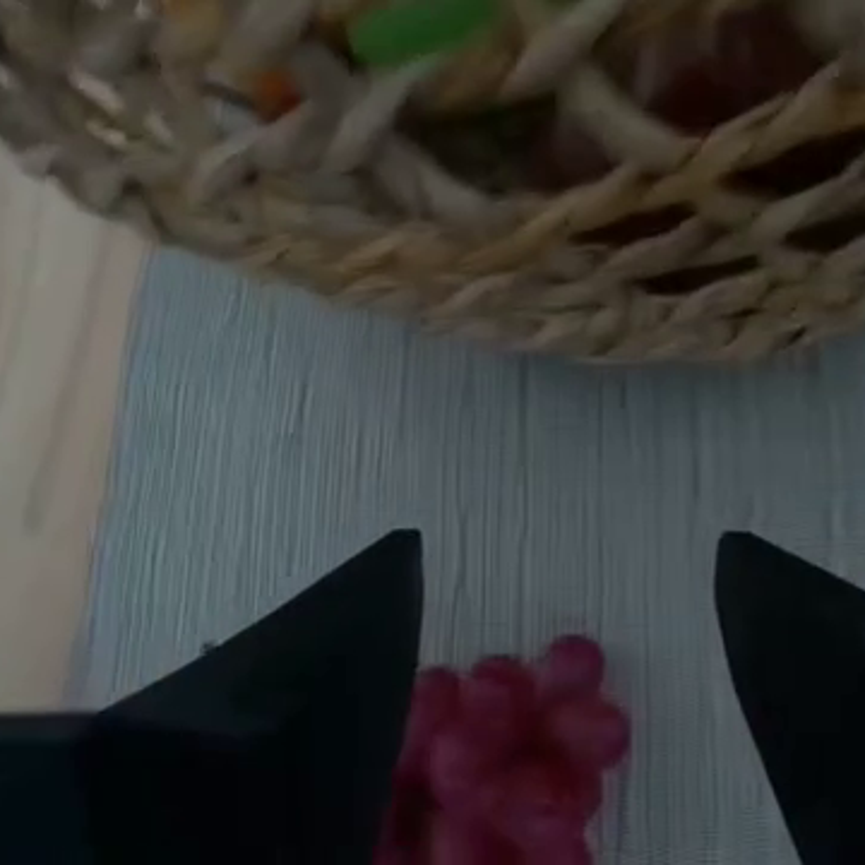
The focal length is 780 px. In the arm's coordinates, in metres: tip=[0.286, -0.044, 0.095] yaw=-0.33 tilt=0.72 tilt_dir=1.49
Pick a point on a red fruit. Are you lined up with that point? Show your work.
Red fruit: at (568, 669)
Going straight down, the gripper lands at: (634, 643)
Error right in the image ≈ -0.015 m
Error up in the image ≈ -0.007 m
Image right, in the arm's axes = (cos(yaw), sin(yaw)) = (cos(-0.33), sin(-0.33)) = (0.946, -0.324)
Image up, in the arm's axes = (-sin(yaw), cos(yaw)) = (0.324, 0.946)
Move = error right × image right + error up × image up = -0.015 × (0.946, -0.324) + (-0.007) × (0.324, 0.946) = (-0.016, -0.002) m
New position = tip + move = (0.286, -0.044) + (-0.016, -0.002) = (0.270, -0.046) m
Length of the move = √((-0.016)² + (-0.002)²) = 0.016 m
Lined up (within 0.02 m)? 0.016 < 0.02, so yes
